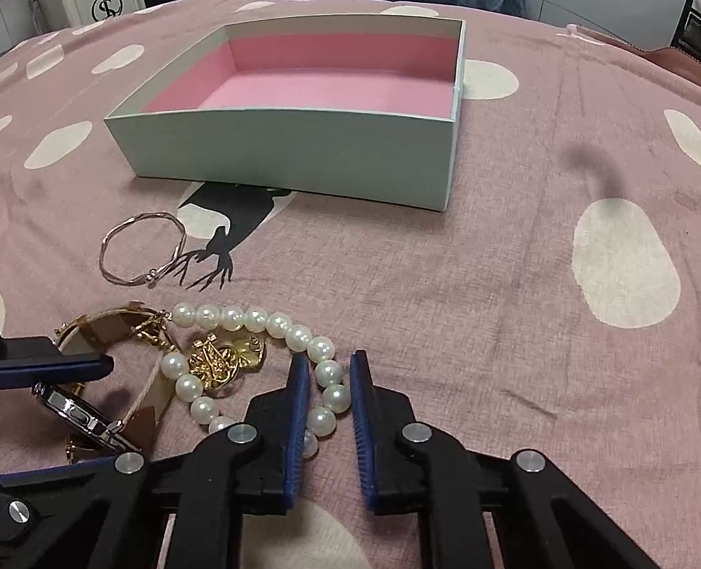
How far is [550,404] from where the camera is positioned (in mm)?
110

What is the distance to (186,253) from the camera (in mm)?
167

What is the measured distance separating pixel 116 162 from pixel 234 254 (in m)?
0.142

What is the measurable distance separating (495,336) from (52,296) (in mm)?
213

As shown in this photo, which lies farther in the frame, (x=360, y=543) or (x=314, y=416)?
(x=314, y=416)

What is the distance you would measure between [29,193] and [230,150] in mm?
183

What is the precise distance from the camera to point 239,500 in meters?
0.065

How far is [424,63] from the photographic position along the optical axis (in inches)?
9.31

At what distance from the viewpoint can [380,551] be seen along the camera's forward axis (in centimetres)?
8.7

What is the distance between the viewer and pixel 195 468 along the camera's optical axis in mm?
66

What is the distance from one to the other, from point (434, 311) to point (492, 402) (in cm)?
4.1

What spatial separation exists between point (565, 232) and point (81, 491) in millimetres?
194

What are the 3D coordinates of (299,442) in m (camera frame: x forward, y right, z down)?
(0.086, -0.012, 0.040)

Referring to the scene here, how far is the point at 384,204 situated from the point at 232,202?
0.260 ft

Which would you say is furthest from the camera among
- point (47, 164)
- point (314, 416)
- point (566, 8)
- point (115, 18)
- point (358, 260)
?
point (566, 8)

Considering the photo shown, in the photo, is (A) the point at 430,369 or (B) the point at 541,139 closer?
(A) the point at 430,369

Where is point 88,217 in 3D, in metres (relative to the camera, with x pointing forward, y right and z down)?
(0.185, -0.161, -0.040)

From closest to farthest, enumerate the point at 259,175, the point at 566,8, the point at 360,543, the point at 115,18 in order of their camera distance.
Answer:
the point at 360,543, the point at 259,175, the point at 115,18, the point at 566,8

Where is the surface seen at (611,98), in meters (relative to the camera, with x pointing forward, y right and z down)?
(0.213, 0.211, -0.143)

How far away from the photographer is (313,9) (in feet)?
1.147

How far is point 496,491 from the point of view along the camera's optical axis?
0.218 feet

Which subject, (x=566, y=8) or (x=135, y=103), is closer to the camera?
(x=135, y=103)

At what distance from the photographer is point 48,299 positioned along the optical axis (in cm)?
14.9
